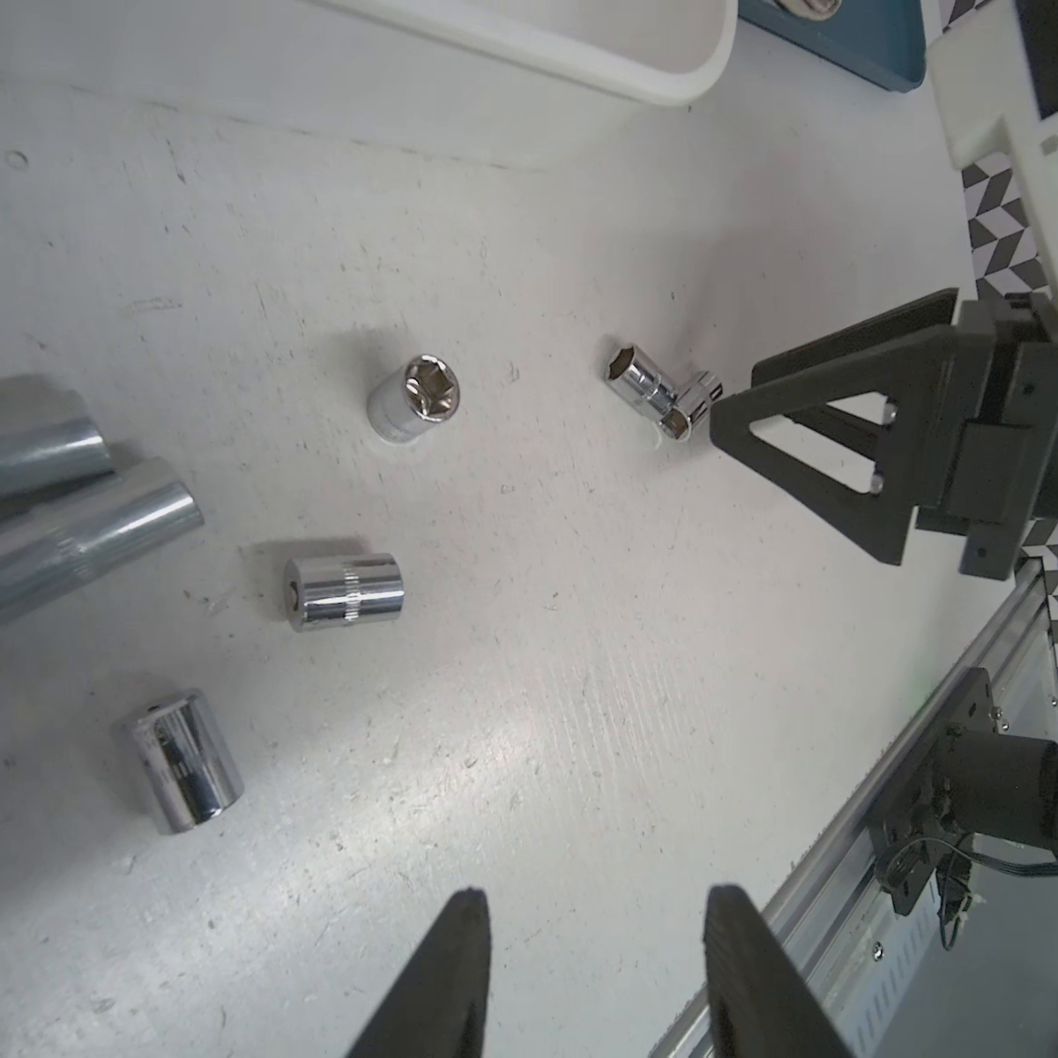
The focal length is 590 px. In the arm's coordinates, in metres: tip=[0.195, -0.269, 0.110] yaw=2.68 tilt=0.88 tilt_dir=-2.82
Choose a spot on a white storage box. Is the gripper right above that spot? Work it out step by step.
White storage box: at (510, 82)
Going straight down, the gripper lands at: (339, 774)
Offset right in the image ~ 0.012 m
Offset up in the image ~ 0.160 m
Image right, in the arm's axes = (cos(yaw), sin(yaw)) = (cos(2.68), sin(2.68)) = (-0.895, 0.445)
Image up, in the arm's axes = (-sin(yaw), cos(yaw)) = (-0.445, -0.895)
Move = offset right * image right + offset up * image up = 0.012 * (-0.895, 0.445) + 0.160 * (-0.445, -0.895) = (-0.082, -0.138) m
New position = tip + move = (0.195, -0.269) + (-0.082, -0.138) = (0.113, -0.407) m
Length of the move = sqrt((-0.082)**2 + (-0.138)**2) = 0.161 m
Lined up (within 0.02 m)? 0.161 >= 0.02, so no
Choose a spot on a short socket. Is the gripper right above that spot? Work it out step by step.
Short socket: at (416, 398)
Going straight down, the gripper lands at: (339, 774)
Offset right in the image ~ 0.006 m
Offset up in the image ~ 0.094 m
Image right, in the arm's axes = (cos(yaw), sin(yaw)) = (cos(2.68), sin(2.68)) = (-0.895, 0.445)
Image up, in the arm's axes = (-sin(yaw), cos(yaw)) = (-0.445, -0.895)
Move = offset right * image right + offset up * image up = 0.006 * (-0.895, 0.445) + 0.094 * (-0.445, -0.895) = (-0.047, -0.081) m
New position = tip + move = (0.195, -0.269) + (-0.047, -0.081) = (0.148, -0.350) m
Length of the move = sqrt((-0.047)**2 + (-0.081)**2) = 0.094 m
Lined up (within 0.02 m)? 0.094 >= 0.02, so no
